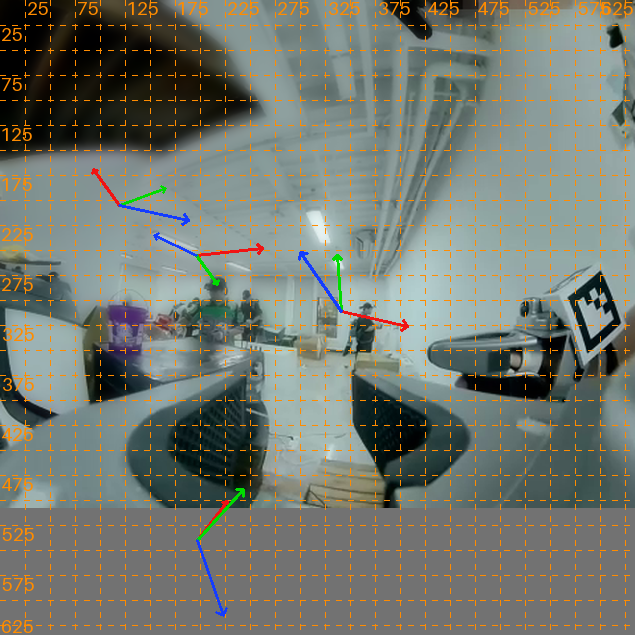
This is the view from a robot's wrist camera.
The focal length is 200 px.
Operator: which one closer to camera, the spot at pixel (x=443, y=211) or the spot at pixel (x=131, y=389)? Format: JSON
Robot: {"estimate": "spot at pixel (x=131, y=389)"}
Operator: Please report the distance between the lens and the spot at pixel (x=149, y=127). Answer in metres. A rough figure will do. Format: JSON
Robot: {"estimate_m": 1.2}
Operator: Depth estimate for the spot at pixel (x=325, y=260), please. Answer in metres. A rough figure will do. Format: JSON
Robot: {"estimate_m": 4.9}
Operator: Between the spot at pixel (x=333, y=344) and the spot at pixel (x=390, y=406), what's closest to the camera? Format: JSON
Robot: {"estimate": "spot at pixel (x=390, y=406)"}
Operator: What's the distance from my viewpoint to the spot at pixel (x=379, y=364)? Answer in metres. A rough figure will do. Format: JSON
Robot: {"estimate_m": 2.8}
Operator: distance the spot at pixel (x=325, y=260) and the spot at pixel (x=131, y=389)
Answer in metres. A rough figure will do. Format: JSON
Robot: {"estimate_m": 4.6}
